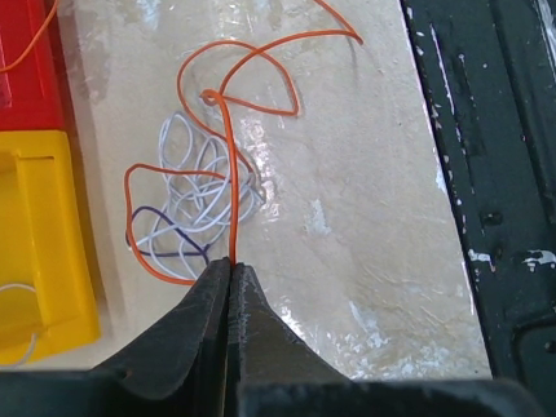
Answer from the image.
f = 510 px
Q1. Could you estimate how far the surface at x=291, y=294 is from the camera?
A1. 28.2 cm

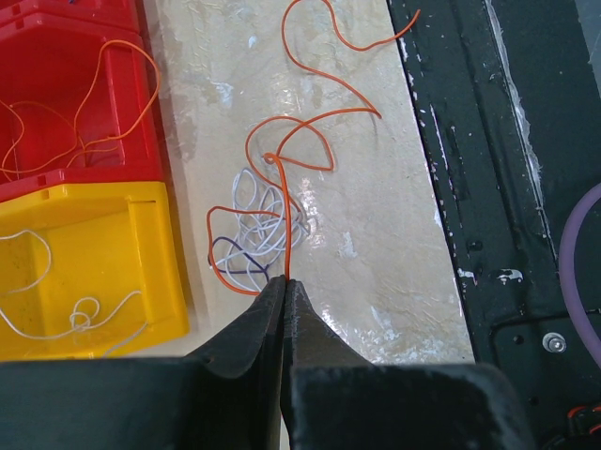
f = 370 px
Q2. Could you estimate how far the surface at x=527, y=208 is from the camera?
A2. 24.3 cm

